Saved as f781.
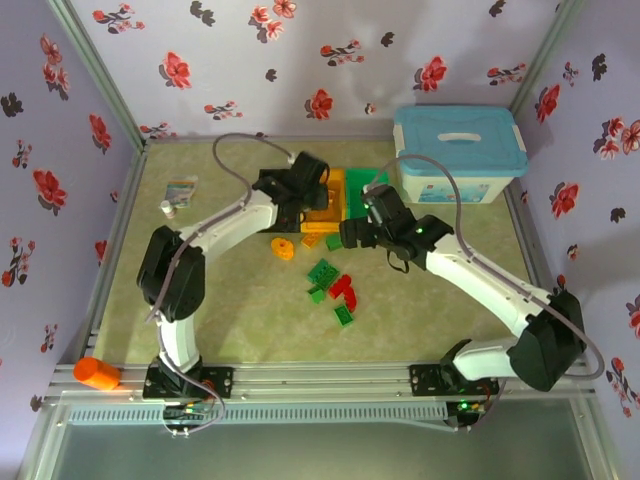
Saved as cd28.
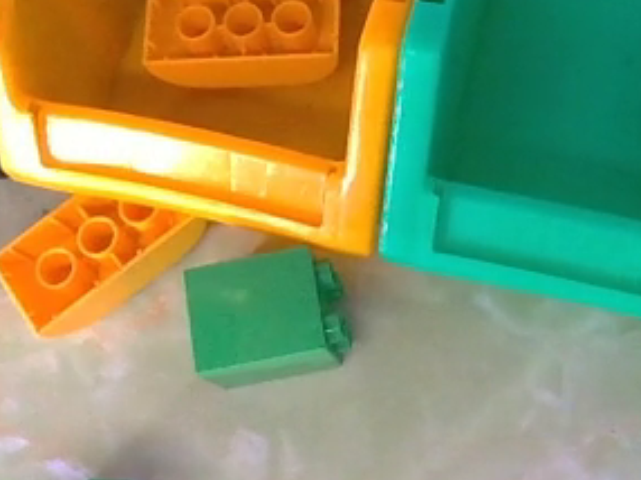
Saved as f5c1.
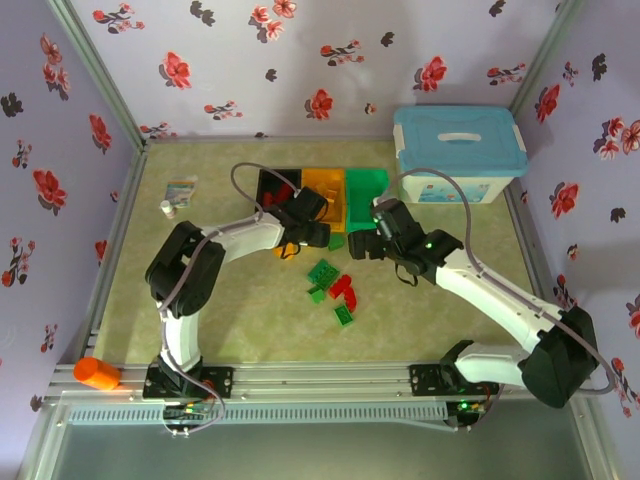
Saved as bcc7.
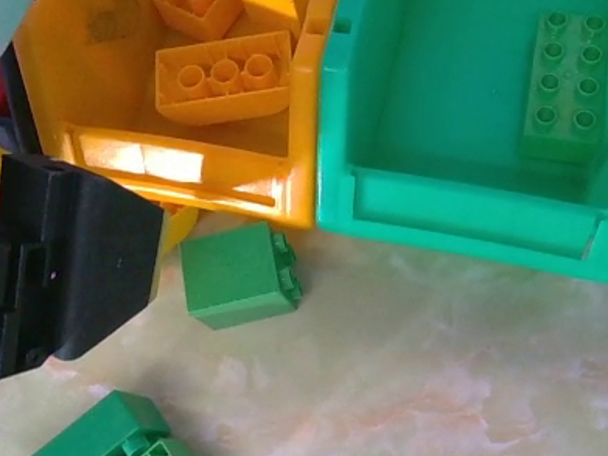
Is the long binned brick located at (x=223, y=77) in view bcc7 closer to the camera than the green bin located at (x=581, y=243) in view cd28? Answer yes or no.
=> No
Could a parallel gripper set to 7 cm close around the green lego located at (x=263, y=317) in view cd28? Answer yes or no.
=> Yes
